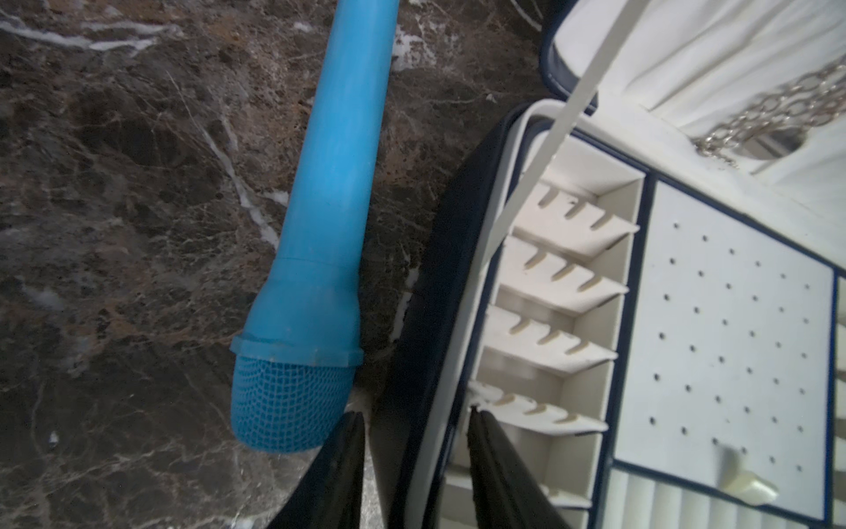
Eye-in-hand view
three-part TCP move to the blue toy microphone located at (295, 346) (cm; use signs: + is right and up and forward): [-4.1, 1.6, 1.6]
